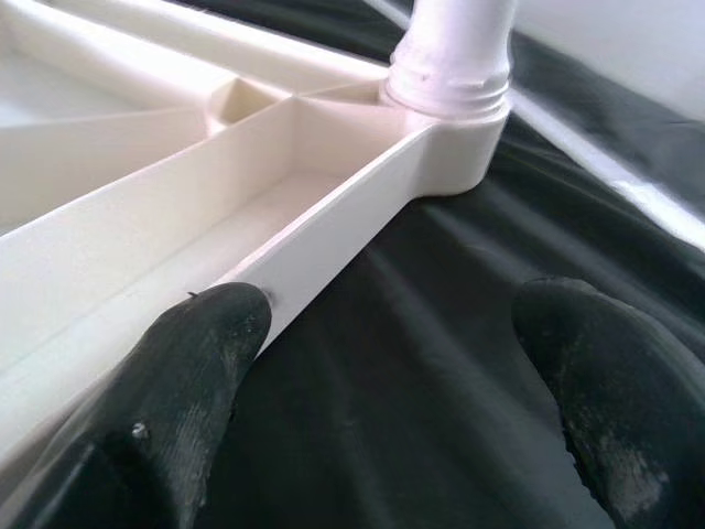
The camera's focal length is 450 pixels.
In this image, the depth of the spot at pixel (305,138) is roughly 0.245 m.
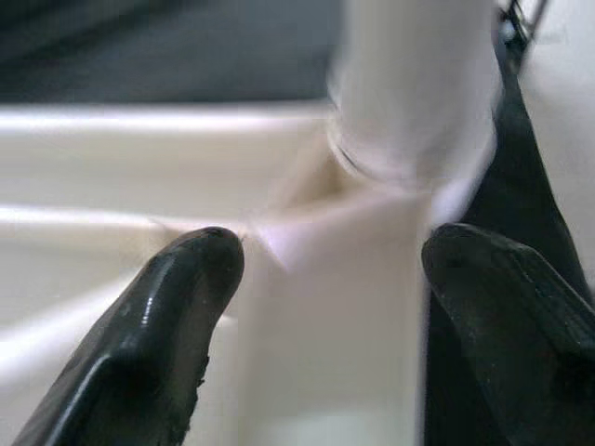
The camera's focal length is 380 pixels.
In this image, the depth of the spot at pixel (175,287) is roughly 0.066 m.
